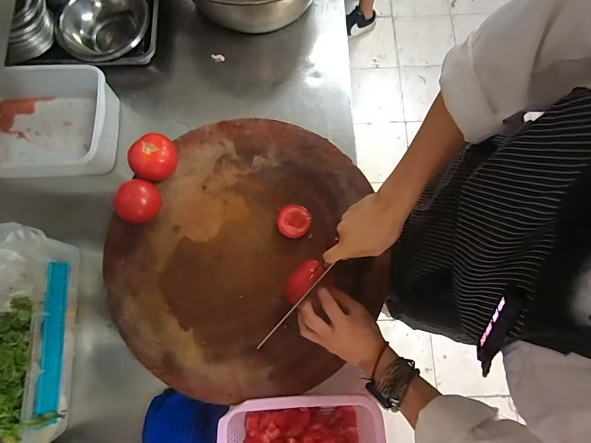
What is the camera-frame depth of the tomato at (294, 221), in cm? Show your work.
Opposite edges: (294, 204), (294, 239)
Physical size across the view ≈ 6.1 cm
Size in the image = 239 - 204 = 35 px
Focal length ≈ 320 px
Depth = focal length * physical size / size in the image = 320 * 6.1 / 35 = 55.8 cm
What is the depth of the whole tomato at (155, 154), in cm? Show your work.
Opposite edges: (127, 158), (178, 158)
Physical size across the view ≈ 8.7 cm
Size in the image = 178 - 127 = 51 px
Depth = focal length * physical size / size in the image = 320 * 8.7 / 51 = 54.6 cm
